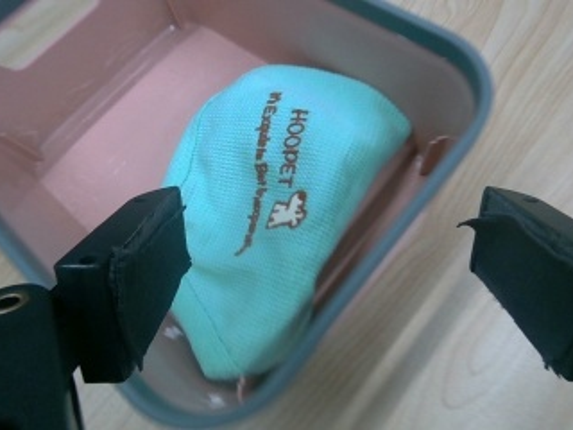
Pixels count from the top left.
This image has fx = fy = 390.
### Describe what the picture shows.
A turquoise fabric item with brown lettering and a small white animal design lies in a pink and grey-blue plastic bin on a wood-grain surface, with dark gripper fingers at the sides.

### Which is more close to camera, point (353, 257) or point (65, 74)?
Point (353, 257).

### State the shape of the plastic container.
Rectangular with rounded corners

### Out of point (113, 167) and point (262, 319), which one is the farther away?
Point (113, 167).

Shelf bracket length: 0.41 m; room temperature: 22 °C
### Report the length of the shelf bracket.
0.41 m

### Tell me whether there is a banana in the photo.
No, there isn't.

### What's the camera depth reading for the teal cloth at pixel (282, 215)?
20.2 centimetres.

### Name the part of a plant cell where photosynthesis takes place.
The chloroplast

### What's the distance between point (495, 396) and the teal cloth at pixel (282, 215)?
14.3 centimetres.

